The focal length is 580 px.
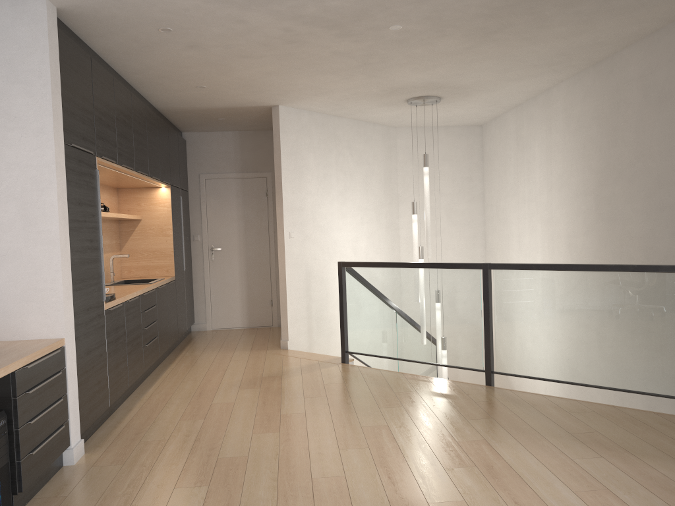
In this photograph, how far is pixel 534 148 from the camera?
6.53m

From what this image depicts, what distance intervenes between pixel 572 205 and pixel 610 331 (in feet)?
6.21

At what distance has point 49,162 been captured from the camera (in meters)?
3.36

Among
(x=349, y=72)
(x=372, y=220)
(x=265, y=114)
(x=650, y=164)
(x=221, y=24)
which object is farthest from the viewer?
(x=372, y=220)

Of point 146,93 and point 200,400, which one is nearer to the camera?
point 200,400

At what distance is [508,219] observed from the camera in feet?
24.2

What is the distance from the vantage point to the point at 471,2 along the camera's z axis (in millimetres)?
3632

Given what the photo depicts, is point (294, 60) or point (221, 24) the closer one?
point (221, 24)

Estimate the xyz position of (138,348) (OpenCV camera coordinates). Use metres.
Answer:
(-1.71, 0.82, 5.03)

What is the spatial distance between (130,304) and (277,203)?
2191mm

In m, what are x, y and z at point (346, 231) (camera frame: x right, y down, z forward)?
(0.11, -0.27, 7.28)

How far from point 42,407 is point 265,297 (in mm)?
5027

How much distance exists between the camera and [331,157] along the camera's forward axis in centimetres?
707

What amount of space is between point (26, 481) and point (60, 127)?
1956mm

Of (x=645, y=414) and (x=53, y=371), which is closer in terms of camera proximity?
(x=53, y=371)

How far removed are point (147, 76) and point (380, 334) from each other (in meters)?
3.09

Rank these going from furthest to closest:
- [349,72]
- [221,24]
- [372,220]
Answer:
1. [372,220]
2. [349,72]
3. [221,24]

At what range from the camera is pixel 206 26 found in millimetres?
3887

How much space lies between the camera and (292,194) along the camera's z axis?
6557 millimetres

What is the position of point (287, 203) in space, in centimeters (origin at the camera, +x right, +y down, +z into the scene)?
(-55, -55, 650)

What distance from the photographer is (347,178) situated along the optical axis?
731 centimetres

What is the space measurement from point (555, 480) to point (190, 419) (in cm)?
248

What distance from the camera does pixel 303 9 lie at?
365 cm
